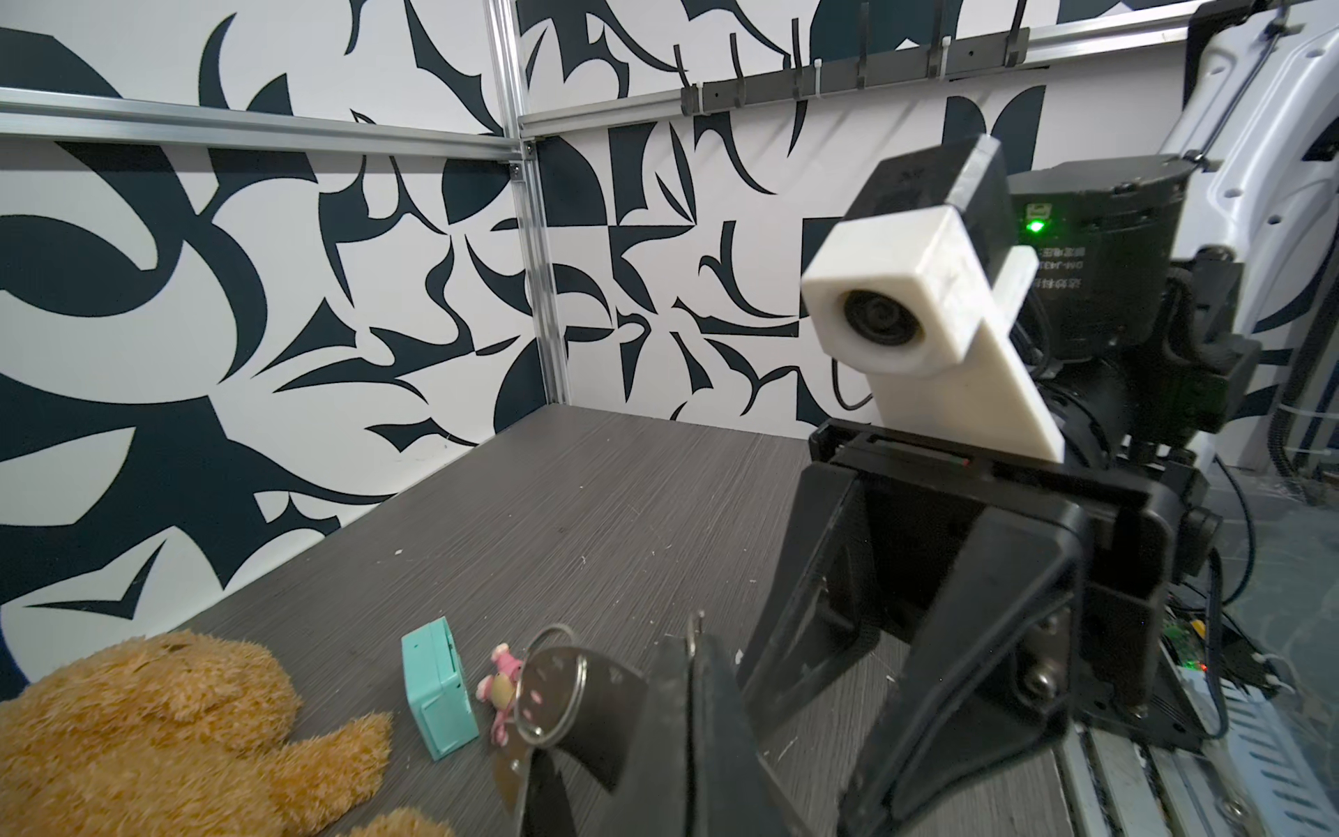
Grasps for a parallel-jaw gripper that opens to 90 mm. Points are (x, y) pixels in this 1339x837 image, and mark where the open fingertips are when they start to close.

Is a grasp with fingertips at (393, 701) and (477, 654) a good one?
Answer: Yes

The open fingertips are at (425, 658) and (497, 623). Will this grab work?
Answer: No

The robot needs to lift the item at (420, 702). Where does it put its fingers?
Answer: [[398, 711], [478, 667]]

